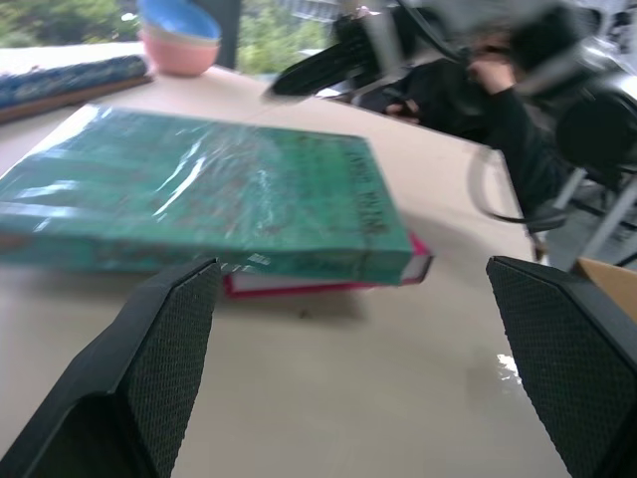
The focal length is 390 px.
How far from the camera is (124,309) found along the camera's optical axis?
70 millimetres

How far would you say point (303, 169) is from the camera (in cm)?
28.8

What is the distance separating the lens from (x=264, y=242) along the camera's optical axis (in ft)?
0.706

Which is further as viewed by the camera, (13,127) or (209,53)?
(209,53)

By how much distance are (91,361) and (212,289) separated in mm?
38

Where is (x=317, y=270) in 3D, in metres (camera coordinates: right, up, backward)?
(-0.002, -0.016, -0.225)

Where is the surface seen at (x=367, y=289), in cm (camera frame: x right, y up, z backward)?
(3.2, -3.2, -27.1)

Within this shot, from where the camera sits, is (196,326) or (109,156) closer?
(196,326)

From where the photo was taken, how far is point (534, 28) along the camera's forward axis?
29.7 centimetres

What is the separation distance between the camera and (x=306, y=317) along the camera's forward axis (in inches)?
9.33

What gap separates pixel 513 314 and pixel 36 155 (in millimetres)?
270

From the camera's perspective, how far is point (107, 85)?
1.685 feet

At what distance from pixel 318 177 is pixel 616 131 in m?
0.218

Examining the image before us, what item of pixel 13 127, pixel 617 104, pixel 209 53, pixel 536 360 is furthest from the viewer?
pixel 209 53

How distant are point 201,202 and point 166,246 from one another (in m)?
0.042

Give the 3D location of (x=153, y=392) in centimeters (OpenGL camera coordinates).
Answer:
(-2.7, -2.5, -6.4)

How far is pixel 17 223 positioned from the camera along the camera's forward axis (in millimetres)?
188

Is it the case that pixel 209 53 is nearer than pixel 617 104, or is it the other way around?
pixel 617 104

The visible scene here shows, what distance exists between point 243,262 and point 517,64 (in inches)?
11.03

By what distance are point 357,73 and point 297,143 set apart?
0.071m

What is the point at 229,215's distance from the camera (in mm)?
228

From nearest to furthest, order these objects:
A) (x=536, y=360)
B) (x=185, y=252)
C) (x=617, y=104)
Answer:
1. (x=536, y=360)
2. (x=185, y=252)
3. (x=617, y=104)

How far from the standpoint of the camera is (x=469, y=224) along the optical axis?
0.414 meters
